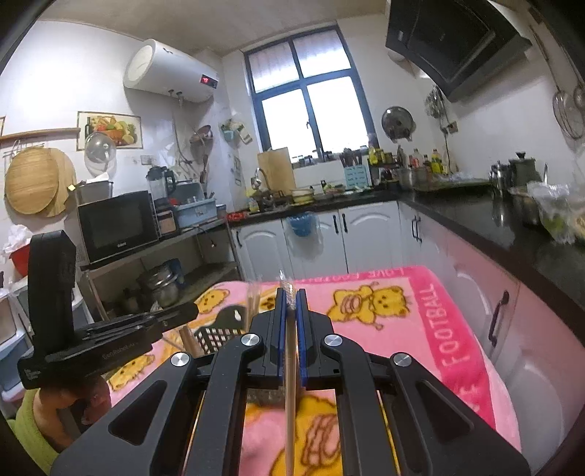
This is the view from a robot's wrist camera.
Looking through the camera, the spot at (227, 359) is about 0.07 m away.
Looking through the camera, the spot at (434, 105) is about 1.25 m away.
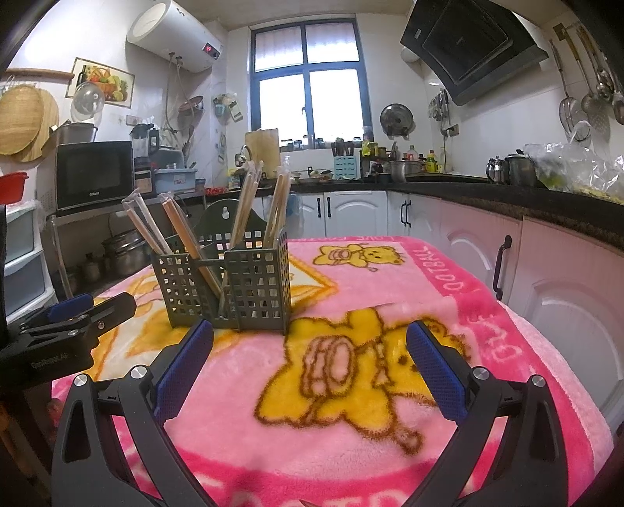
Looking through the camera, the spot at (359, 138) is about 1.90 m away.
Looking through the camera, the spot at (437, 220) is about 0.70 m away.
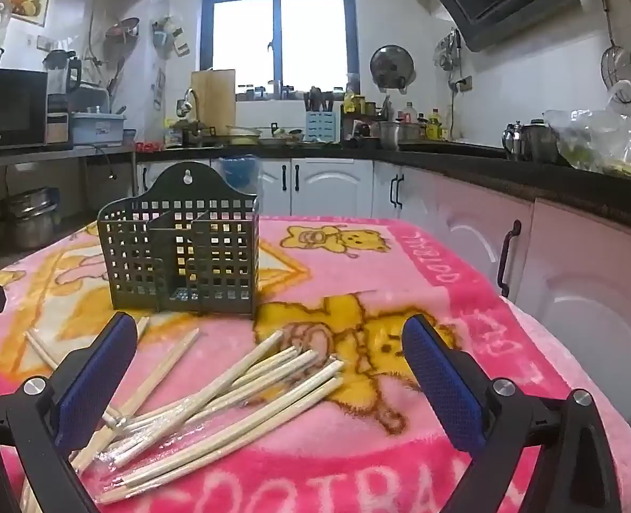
Looking through the camera, the spot at (189, 20) is about 1.74 m away.
Looking through the camera, the spot at (111, 91) is about 1.55 m away.
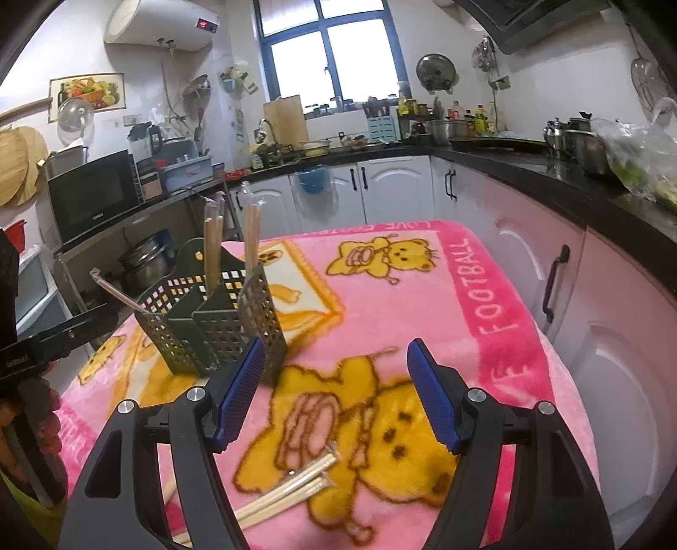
Looking through the camera, the spot at (282, 63) is about 1.60 m away.
Looking through the camera, the spot at (293, 331) is about 0.35 m away.
